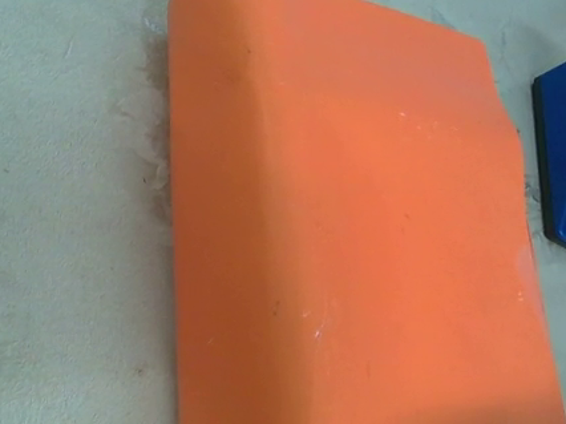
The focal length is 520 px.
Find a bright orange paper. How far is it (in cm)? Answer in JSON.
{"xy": [366, 346], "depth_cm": 17.2}
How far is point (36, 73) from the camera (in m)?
0.212
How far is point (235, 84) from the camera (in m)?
0.188
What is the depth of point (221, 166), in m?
0.191
